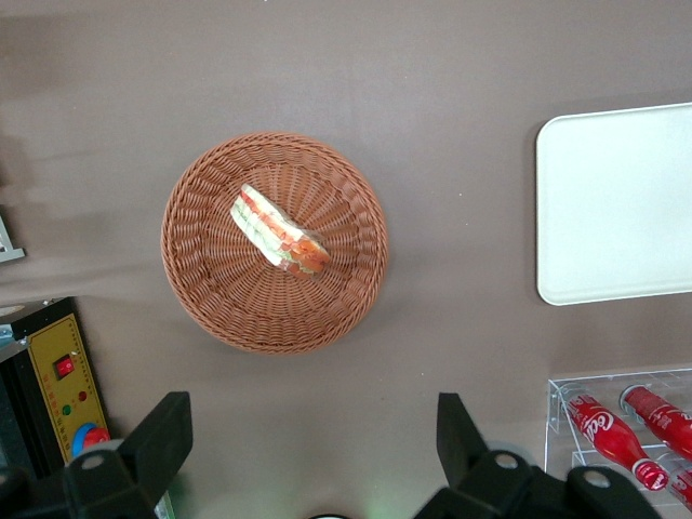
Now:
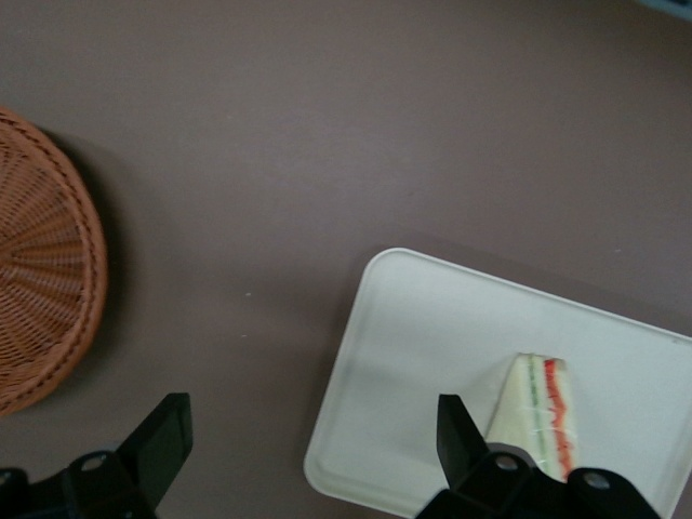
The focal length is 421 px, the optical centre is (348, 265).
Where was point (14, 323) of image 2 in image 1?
[321, 276]
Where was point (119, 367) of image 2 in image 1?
[393, 279]
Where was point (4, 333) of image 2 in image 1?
[318, 284]
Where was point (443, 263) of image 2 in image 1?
[588, 116]
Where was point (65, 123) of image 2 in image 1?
[300, 130]
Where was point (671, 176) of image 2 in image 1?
out of view
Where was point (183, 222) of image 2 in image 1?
[402, 163]
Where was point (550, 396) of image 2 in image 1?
out of view
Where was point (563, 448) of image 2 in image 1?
out of view
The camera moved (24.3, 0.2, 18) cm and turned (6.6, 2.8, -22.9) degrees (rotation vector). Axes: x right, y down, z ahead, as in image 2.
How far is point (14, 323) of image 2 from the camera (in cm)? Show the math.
Same point in image 1: (321, 276)
Lens distortion: small
Corrected for the turn = (321, 276) rotated by (-6.6, -2.8, 22.9) degrees = (289, 308)
Disparity in x = 289 - 14 = 275 px
Pixels from centre = 289 - 348 = -59 px
Depth = (focal length · move right - pixels from centre · move ahead) / disparity = (421 · 24.3 - (-59) · 18) / 275 = (10230.3 - (-1062)) / 275 = 11292.3 / 275 = 41.1 cm
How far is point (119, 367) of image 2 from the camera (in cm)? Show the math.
Same point in image 1: (393, 279)
Lens distortion: small
Corrected for the turn = (393, 279) rotated by (-6.6, -2.8, 22.9) degrees = (355, 339)
Disparity in x = 355 - 119 = 236 px
Pixels from centre = 355 - 348 = 7 px
Depth = (focal length · move right - pixels from centre · move ahead) / disparity = (421 · 24.3 - 7 · 18) / 236 = (10230.3 - 126) / 236 = 10104.3 / 236 = 42.8 cm
